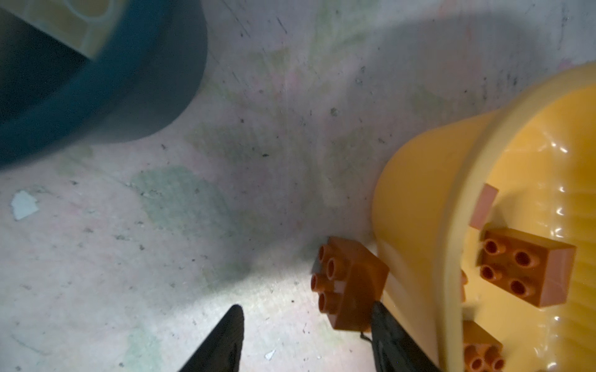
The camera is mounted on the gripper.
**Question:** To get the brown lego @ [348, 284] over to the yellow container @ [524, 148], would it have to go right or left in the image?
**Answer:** right

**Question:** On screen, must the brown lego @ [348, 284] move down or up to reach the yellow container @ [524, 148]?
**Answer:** up

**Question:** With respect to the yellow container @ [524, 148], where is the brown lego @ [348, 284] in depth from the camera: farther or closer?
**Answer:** closer

